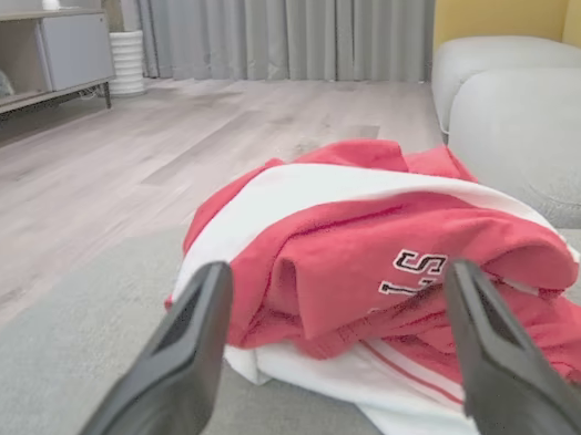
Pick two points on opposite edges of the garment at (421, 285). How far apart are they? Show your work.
Real span ≈ 13.0 cm
Edges: (316, 391), (510, 197)
Span in pixels = sqrt((510 - 316)^2 + (391 - 197)^2) = 274 px
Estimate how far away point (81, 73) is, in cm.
254.8
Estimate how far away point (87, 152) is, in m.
2.079
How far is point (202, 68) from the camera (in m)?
3.748
